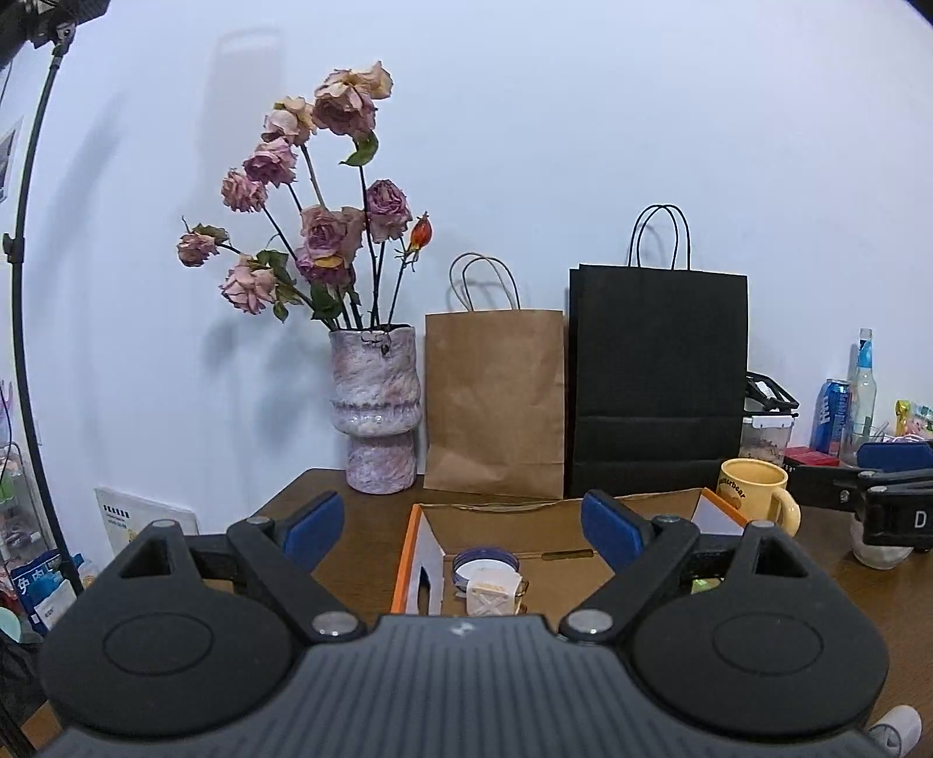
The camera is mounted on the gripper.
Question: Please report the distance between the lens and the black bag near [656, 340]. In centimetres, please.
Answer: Roughly 53 centimetres

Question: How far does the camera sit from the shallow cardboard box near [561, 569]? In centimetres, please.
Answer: Roughly 41 centimetres

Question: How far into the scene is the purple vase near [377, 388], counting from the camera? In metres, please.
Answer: Roughly 0.57 metres

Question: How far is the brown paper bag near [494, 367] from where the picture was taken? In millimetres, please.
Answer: Roughly 608 millimetres

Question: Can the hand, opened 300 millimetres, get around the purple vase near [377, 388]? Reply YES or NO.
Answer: YES

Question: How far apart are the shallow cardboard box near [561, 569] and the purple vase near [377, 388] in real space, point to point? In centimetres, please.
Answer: Roughly 33 centimetres

